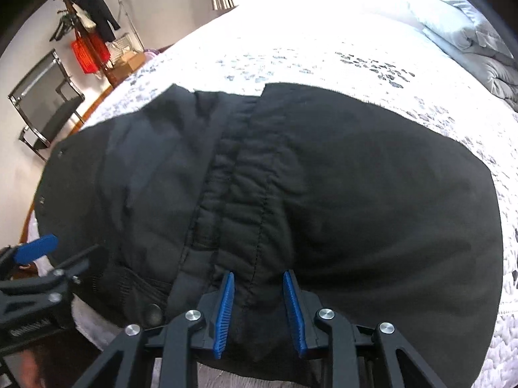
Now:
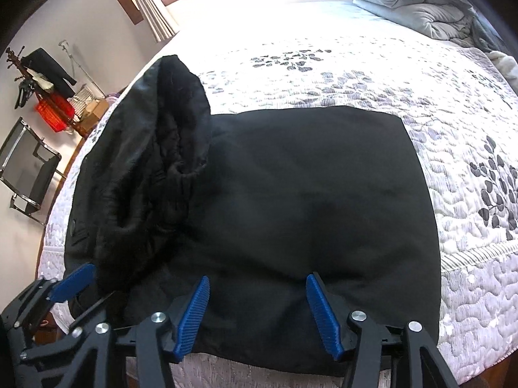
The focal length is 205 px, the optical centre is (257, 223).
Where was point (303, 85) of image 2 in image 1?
[399, 101]
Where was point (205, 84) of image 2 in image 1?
[287, 60]
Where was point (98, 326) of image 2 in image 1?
on the gripper
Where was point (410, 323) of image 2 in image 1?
on the gripper
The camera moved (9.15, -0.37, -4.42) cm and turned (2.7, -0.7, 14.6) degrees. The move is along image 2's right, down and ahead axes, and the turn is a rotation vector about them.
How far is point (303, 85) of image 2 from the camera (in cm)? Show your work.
Same point in image 1: (399, 101)
Lens distortion: too large to triangulate
Depth by eye: about 25.8 cm
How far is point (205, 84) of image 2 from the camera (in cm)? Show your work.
Same point in image 1: (287, 60)
Lens distortion: too large to triangulate
Depth by eye: about 34.7 cm
